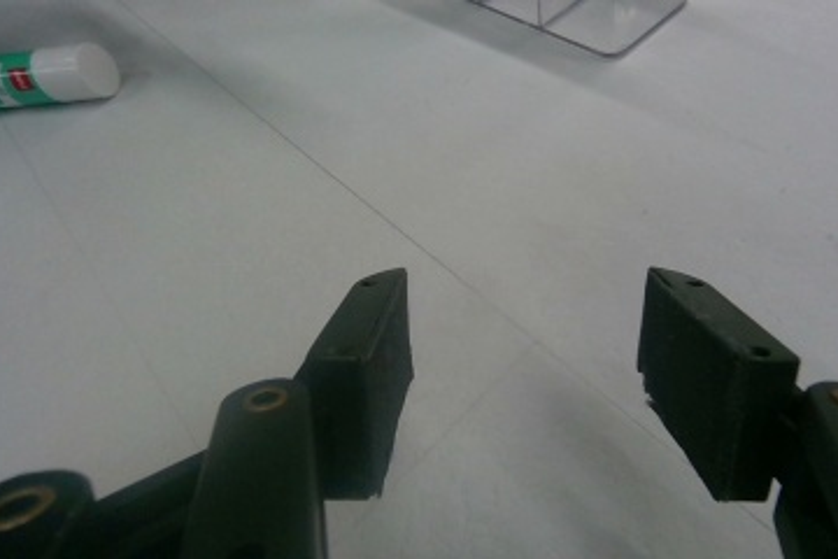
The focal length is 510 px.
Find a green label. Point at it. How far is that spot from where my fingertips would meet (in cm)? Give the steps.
Where the fingertips would meet: at (520, 308), depth ≈ 11.2 cm
Green label: at (15, 87), depth ≈ 25.0 cm
Ahead = object depth - fingertip depth = 25.0 - 11.2 = 13.8 cm
Right of the fingertips ≈ -24.0 cm
Down from the fingertips ≈ -10.1 cm
Total distance = √(ahead² + right² + down²) = √(13.8² + (-24.0)² + (-10.1)²) = 29.5 cm
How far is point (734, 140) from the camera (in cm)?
18.6
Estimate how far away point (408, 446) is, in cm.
14.2
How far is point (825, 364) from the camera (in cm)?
13.9
